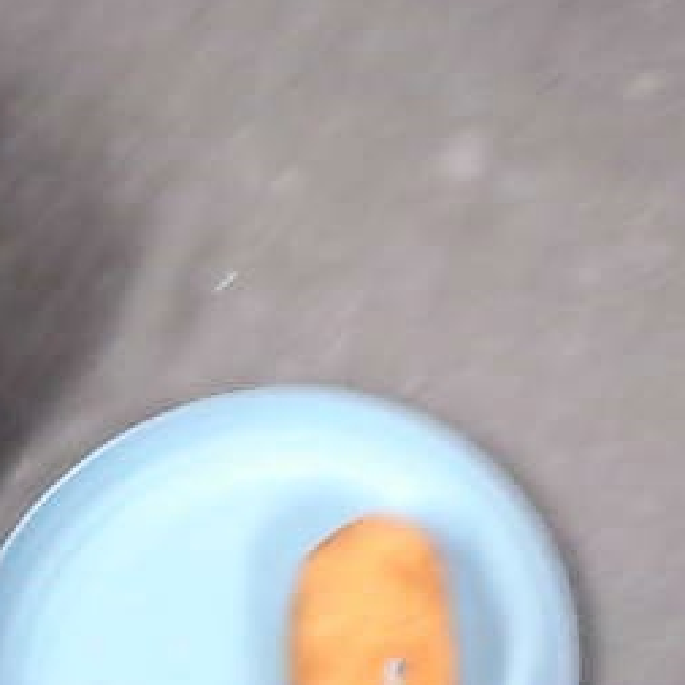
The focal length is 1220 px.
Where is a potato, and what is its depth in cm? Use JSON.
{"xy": [369, 624], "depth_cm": 36.2}
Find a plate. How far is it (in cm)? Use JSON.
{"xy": [150, 643], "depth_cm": 42.0}
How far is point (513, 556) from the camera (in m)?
0.42
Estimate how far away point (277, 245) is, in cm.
50.6
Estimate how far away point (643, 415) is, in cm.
46.0
